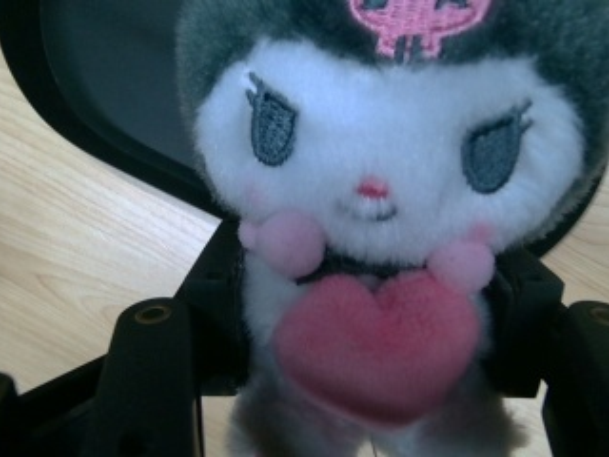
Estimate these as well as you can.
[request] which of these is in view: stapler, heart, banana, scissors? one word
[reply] Heart
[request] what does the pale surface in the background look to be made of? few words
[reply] light wood or wood-look laminate
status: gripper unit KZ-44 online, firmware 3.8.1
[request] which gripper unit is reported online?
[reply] The gripper unit online is KZ-44.
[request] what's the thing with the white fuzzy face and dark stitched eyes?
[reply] It's a plush character toy with a dark hood.
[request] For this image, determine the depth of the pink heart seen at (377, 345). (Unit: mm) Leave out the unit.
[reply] 66
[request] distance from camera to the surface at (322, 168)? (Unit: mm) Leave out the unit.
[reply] 65
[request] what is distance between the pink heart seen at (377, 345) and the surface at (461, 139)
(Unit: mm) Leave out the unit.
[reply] 34
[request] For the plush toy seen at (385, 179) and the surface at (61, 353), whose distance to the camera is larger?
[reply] surface at (61, 353)
